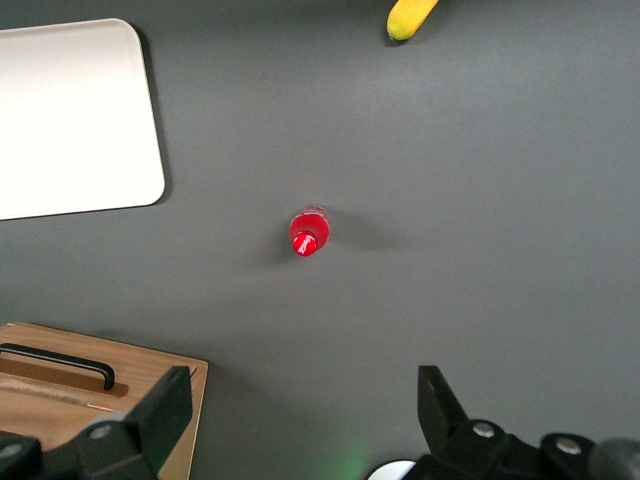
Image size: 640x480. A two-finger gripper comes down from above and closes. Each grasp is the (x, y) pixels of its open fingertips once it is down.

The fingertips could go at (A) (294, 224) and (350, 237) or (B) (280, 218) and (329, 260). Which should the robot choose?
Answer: B

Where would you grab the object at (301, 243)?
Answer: [[280, 236], [331, 236]]

